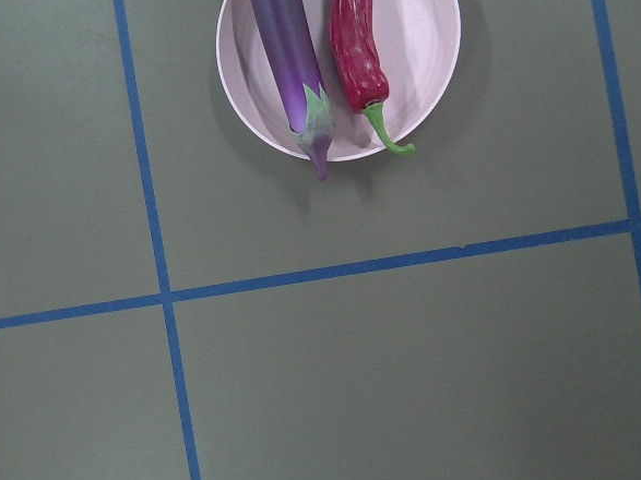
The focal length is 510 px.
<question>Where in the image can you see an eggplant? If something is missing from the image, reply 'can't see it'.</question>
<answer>(288,57)</answer>
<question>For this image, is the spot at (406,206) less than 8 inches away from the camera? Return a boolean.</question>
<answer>False</answer>
